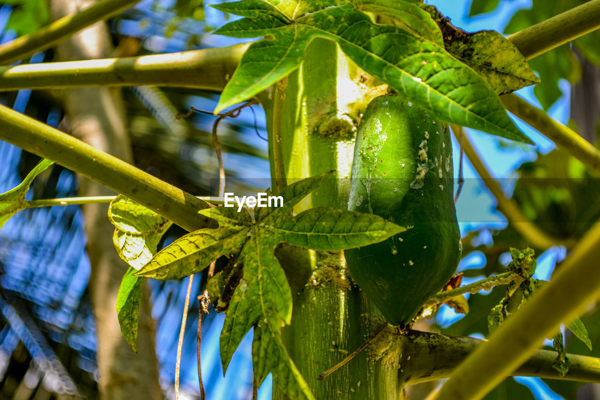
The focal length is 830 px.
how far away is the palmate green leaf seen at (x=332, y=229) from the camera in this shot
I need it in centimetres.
I'd estimate 65.2 cm.

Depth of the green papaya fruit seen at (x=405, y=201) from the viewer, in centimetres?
I'd say 67.4 cm.

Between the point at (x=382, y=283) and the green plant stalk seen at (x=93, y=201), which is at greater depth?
The farther one is the green plant stalk seen at (x=93, y=201).

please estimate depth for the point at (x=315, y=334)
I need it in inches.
Its depth is about 28.4 in.

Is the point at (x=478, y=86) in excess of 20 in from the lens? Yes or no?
Yes.

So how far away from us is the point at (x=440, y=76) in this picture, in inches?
Maybe 24.7 in.

